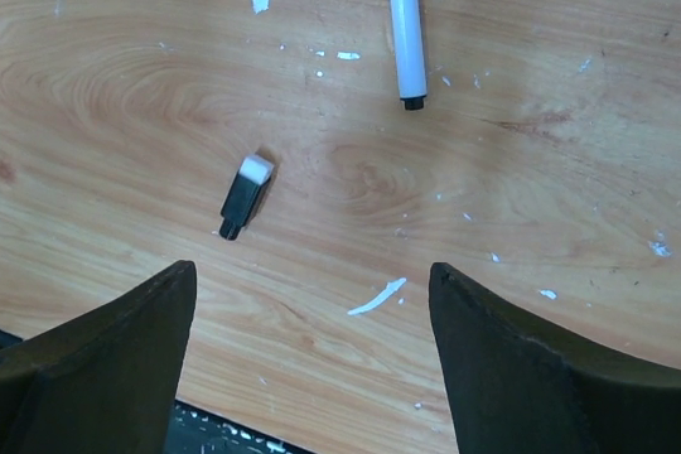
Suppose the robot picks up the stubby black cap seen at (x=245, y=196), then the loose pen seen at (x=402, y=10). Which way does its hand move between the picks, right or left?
Right
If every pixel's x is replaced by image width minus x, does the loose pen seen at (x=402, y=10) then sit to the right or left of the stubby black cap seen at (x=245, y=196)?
Left
